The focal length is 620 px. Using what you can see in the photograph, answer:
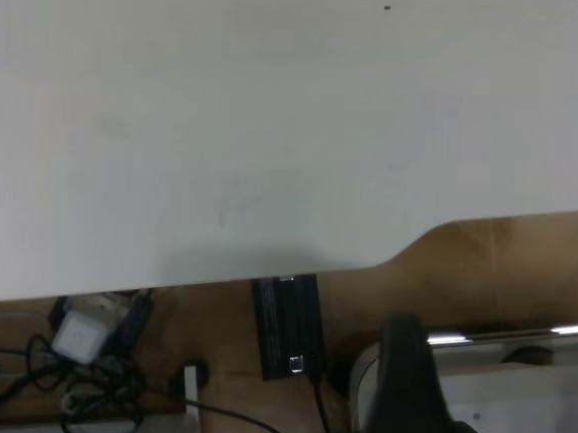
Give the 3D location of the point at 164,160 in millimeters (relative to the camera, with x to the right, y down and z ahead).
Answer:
(-76, -34, 381)

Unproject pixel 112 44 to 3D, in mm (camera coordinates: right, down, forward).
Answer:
(-108, -105, 383)

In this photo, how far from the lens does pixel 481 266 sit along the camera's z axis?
1.22 meters

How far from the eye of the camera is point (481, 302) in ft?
4.00

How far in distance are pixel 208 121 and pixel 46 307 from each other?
92.4 centimetres

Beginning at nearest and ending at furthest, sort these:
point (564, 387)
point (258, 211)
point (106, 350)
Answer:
point (258, 211), point (564, 387), point (106, 350)

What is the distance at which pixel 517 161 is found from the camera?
0.39m

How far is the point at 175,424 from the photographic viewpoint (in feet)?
3.63

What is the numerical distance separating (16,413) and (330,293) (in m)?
0.62

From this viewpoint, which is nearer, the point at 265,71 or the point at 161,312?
the point at 265,71

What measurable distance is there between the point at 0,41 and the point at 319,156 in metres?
0.20

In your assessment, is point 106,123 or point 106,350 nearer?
point 106,123

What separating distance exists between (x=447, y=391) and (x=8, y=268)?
1.649 ft

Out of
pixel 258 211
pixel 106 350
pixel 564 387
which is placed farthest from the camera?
pixel 106 350

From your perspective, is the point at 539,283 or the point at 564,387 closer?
the point at 564,387

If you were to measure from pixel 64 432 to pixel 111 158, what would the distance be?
3.024 ft

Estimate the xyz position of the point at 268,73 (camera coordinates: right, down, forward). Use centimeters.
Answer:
(-1.3, -8.9, 38.4)

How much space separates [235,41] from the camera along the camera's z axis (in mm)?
385

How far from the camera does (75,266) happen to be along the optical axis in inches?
14.88

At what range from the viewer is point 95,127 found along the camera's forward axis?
0.38 metres

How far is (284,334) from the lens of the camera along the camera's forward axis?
117.8 centimetres

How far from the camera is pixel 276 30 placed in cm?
38.5

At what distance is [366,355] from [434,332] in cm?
23.6
